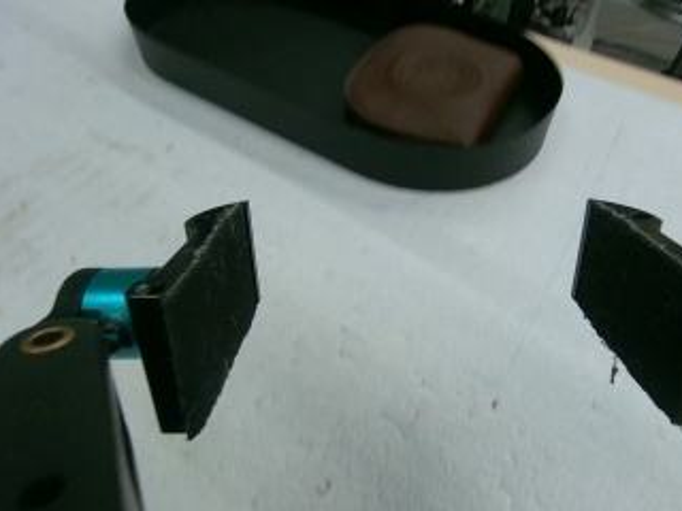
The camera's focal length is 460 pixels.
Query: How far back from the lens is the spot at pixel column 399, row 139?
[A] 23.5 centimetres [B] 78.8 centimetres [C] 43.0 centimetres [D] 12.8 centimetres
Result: A
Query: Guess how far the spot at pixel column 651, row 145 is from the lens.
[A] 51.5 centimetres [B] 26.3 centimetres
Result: B
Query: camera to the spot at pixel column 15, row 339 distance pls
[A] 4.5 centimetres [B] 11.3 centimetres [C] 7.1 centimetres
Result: C
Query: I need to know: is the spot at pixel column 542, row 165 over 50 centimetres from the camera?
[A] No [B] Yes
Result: A
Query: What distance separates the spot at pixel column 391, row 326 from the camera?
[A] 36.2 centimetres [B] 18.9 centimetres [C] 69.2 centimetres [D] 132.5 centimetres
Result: B
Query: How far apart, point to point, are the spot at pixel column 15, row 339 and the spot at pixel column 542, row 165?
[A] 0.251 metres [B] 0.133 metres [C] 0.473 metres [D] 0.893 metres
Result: A
